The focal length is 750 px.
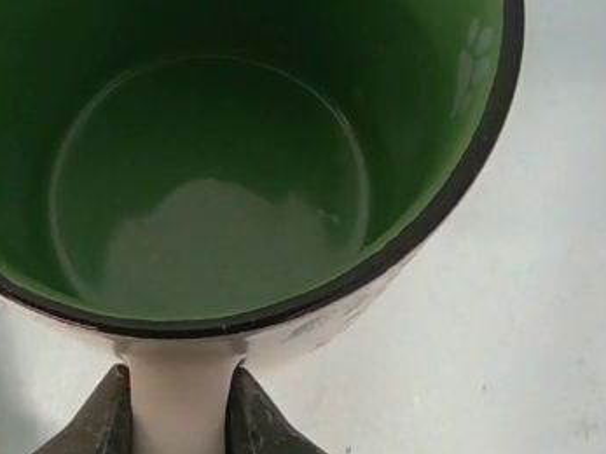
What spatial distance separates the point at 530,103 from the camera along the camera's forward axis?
0.824 feet

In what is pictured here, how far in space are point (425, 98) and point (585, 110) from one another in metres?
0.12

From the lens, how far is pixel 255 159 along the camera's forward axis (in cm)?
17.6

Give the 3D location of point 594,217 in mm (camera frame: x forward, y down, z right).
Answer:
(255, -2, 90)

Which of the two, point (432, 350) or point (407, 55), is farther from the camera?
point (432, 350)

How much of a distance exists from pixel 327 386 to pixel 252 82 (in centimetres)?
12.4

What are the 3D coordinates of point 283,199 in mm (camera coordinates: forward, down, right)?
(173, -6, -5)

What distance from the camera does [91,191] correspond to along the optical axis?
0.561 ft

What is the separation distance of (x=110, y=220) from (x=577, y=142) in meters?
0.15

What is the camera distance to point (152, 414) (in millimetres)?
116

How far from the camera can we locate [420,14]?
141mm

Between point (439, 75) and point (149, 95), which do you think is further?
point (149, 95)

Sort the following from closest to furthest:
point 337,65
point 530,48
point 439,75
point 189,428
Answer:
point 189,428 → point 439,75 → point 337,65 → point 530,48

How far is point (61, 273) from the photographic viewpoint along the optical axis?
0.532ft

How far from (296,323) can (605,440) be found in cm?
19.7

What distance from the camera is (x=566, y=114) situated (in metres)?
0.25

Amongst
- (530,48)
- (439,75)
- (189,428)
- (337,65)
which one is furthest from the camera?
(530,48)

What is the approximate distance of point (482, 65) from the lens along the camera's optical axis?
0.12 meters

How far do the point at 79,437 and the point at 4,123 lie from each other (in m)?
0.08

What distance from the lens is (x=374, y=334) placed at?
10.28 inches

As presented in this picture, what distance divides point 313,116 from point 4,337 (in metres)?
0.15

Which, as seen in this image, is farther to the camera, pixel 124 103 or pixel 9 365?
pixel 9 365

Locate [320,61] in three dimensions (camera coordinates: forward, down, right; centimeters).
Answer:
(17.3, -3.6, 0.3)
